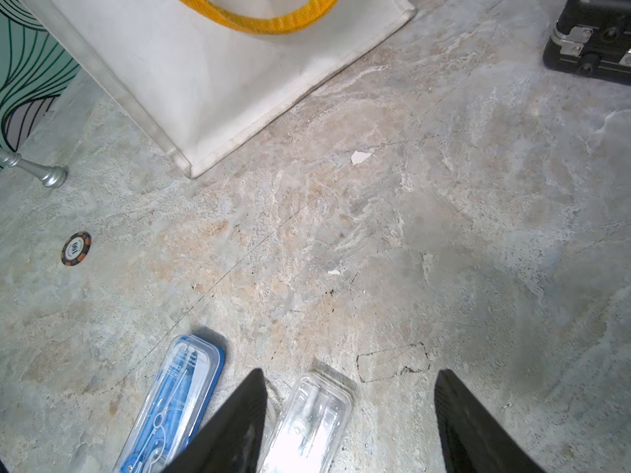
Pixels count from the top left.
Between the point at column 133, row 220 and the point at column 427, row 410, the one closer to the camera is the point at column 427, row 410.
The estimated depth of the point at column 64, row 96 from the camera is 502 millimeters.
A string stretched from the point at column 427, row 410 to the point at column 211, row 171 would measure 313 millimeters.
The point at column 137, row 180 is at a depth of 370 millimeters.
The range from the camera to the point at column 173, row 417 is 230 millimeters.
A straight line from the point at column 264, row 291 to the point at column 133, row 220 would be 203 millimeters long.
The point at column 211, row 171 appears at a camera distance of 332 millimeters.
